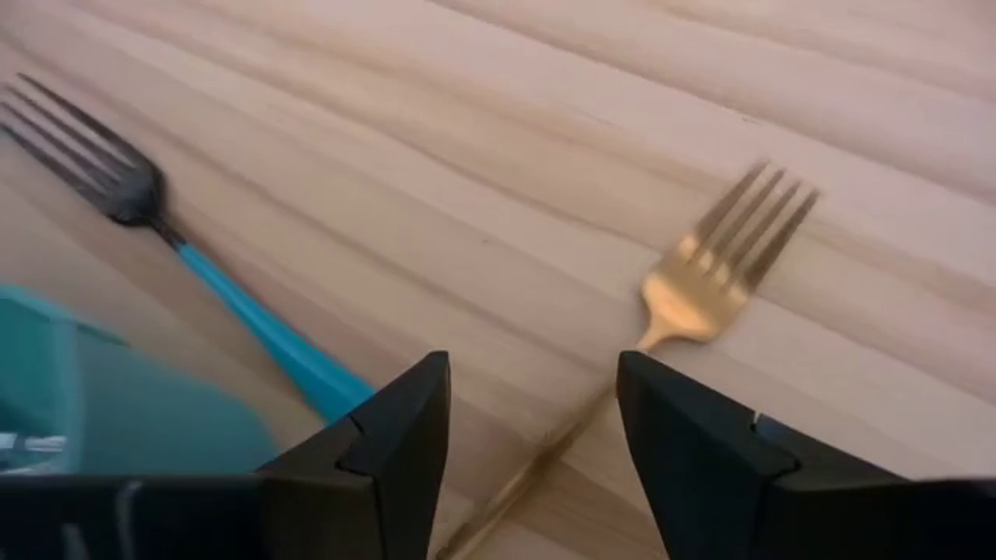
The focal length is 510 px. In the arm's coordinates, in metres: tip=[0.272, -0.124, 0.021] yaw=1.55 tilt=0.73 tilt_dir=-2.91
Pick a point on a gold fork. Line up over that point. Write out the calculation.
Gold fork: at (724, 255)
Going straight down, the gripper lands at: (557, 389)
Gap right in the picture ≈ 0.048 m
Gap up in the picture ≈ 0.036 m
Picture right, in the arm's axes = (cos(yaw), sin(yaw)) = (cos(1.55), sin(1.55)) = (0.021, 1.000)
Picture up, in the arm's axes = (-sin(yaw), cos(yaw)) = (-1.000, 0.021)
Move = gap right × picture right + gap up × picture up = 0.048 × (0.021, 1.000) + 0.036 × (-1.000, 0.021) = (-0.035, 0.049) m
New position = tip + move = (0.272, -0.124) + (-0.035, 0.049) = (0.237, -0.075) m
Length of the move = √((-0.035)² + 0.049²) = 0.060 m
Lined up already (within 0.02 m)? 0.060 ≥ 0.02, so no
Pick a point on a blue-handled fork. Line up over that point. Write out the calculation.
Blue-handled fork: at (185, 248)
Going straight down, the gripper lands at: (557, 389)
Gap right in the picture ≈ -0.127 m
Gap up in the picture ≈ 0.050 m
Picture right, in the arm's axes = (cos(yaw), sin(yaw)) = (cos(1.55), sin(1.55)) = (0.021, 1.000)
Picture up, in the arm's axes = (-sin(yaw), cos(yaw)) = (-1.000, 0.021)
Move = gap right × picture right + gap up × picture up = -0.127 × (0.021, 1.000) + 0.050 × (-1.000, 0.021) = (-0.053, -0.126) m
New position = tip + move = (0.272, -0.124) + (-0.053, -0.126) = (0.219, -0.250) m
Length of the move = √((-0.053)² + (-0.126)²) = 0.137 m
Lined up already (within 0.02 m)? 0.137 ≥ 0.02, so no
